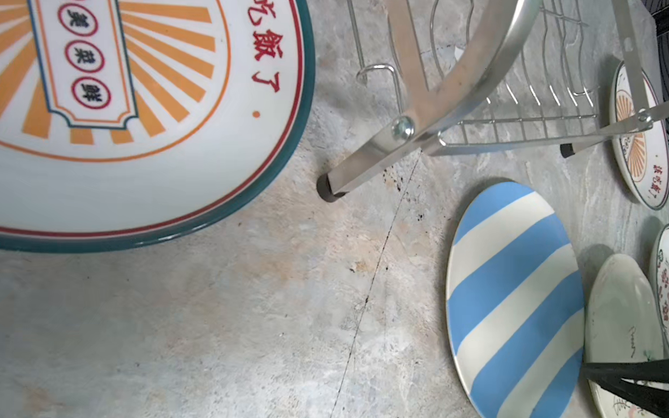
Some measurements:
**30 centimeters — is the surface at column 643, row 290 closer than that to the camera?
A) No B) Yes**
A

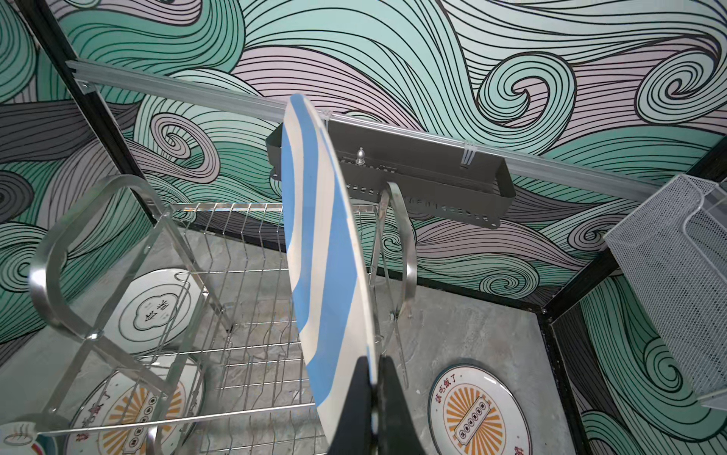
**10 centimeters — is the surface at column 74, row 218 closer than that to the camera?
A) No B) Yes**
A

